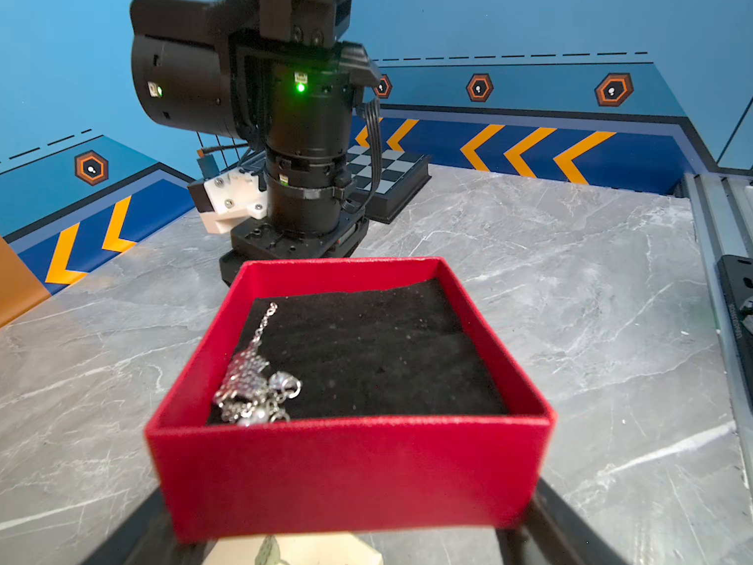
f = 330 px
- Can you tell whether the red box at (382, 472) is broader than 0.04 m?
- yes
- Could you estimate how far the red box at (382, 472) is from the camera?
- ~6.5 cm
